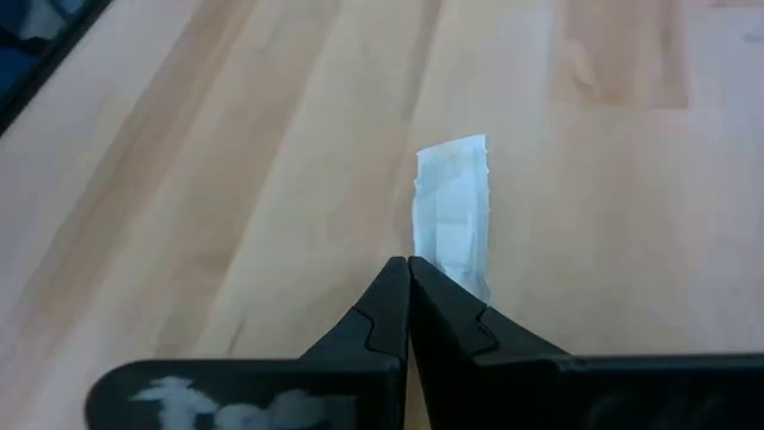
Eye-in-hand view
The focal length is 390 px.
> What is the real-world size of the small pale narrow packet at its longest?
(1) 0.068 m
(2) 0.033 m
(2)
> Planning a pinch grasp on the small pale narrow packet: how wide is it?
0.017 m
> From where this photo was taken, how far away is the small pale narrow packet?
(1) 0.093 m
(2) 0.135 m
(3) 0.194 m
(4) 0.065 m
(1)
